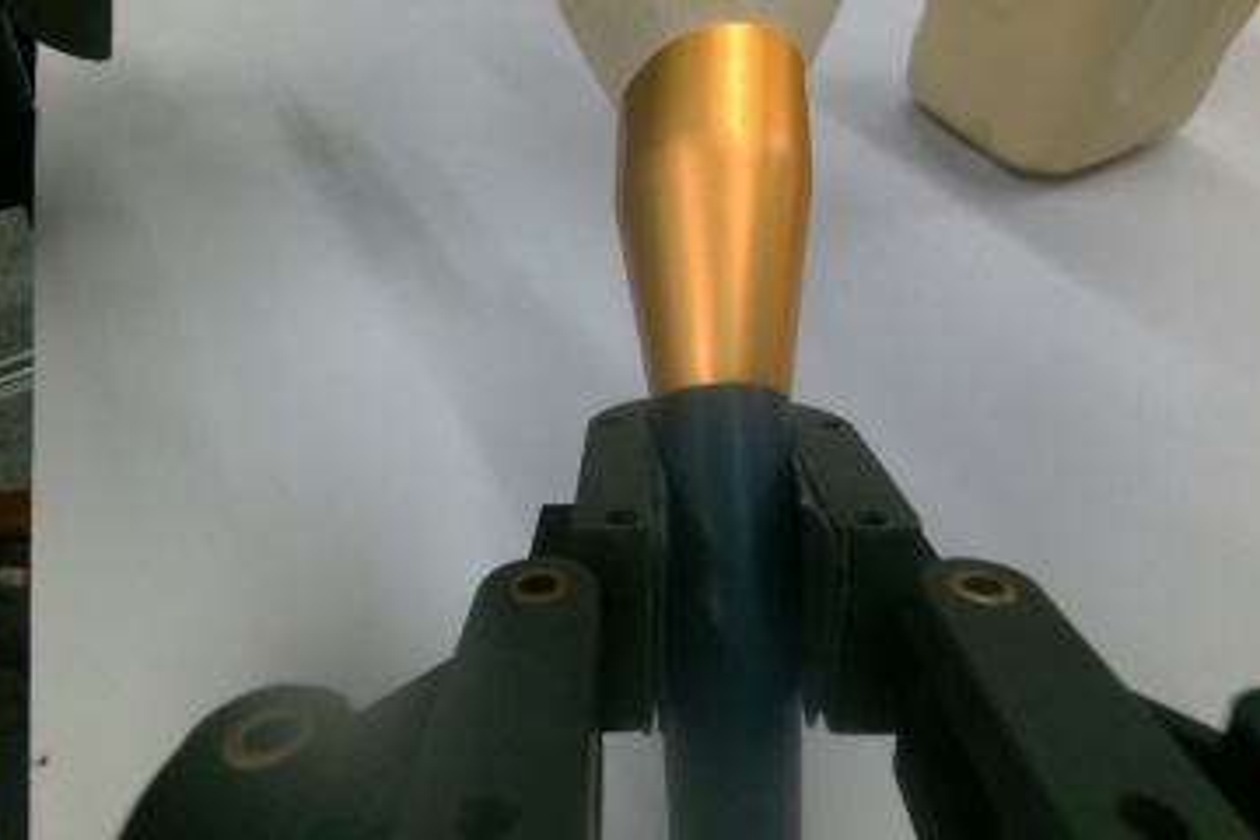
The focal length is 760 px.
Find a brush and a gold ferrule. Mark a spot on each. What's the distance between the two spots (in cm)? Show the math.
Brush: at (701, 61), depth: about 7.9 cm
Gold ferrule: at (712, 141), depth: about 7.8 cm
Gap across the image: about 0.9 cm
Depth gap = 7.9 - 7.8 = 0.1 cm
Distance = sqrt(gap across the image^2 + depth gap^2) = sqrt(0.9^2 + 0.1^2) = 0.9 cm
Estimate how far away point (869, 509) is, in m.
0.07
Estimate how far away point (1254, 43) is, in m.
0.31
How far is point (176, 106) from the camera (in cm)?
31.7
